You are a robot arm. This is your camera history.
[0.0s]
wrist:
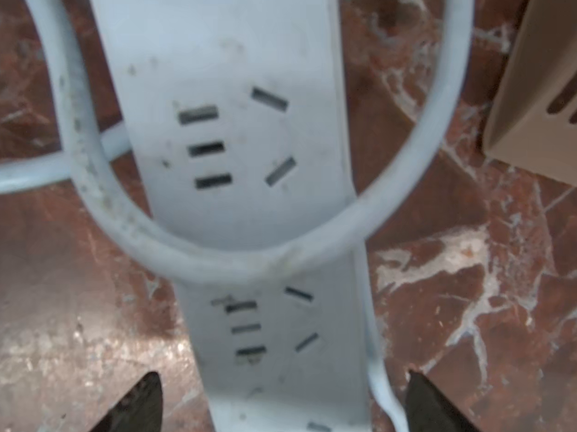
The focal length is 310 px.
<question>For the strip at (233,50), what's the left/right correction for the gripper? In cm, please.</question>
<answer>left: 1.0 cm</answer>
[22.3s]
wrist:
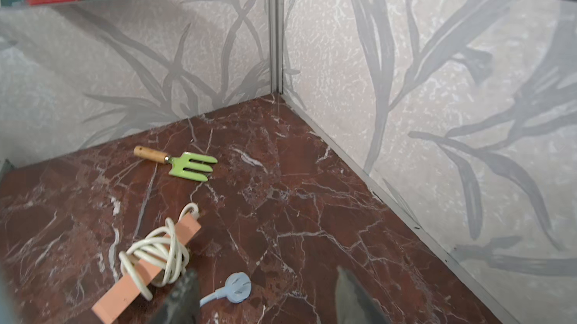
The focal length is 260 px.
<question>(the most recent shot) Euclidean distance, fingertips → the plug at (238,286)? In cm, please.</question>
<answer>34.5 cm</answer>
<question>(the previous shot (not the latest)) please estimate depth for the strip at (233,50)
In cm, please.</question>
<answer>6.0 cm</answer>
